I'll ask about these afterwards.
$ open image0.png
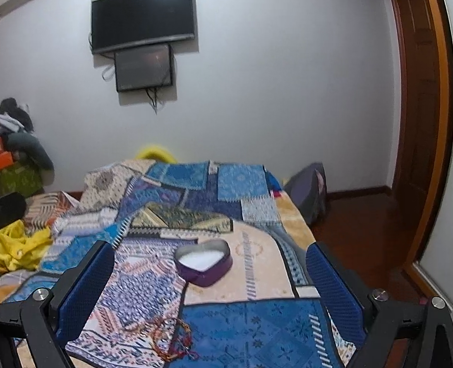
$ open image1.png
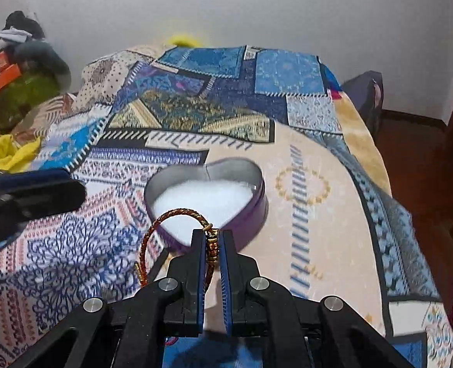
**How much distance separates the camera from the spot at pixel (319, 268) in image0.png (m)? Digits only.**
0.1

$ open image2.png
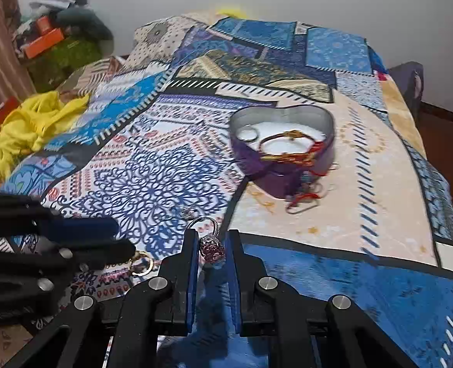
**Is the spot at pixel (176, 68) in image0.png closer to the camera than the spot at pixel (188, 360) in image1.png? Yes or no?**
no

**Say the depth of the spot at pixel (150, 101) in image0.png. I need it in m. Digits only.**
1.5

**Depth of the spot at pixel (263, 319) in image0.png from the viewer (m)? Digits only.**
0.3

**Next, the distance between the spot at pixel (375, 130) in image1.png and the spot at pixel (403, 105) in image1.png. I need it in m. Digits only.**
0.6

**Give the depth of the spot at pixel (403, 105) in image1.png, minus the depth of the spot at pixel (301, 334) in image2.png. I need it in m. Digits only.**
1.3

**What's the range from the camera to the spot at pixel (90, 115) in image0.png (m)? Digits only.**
1.5

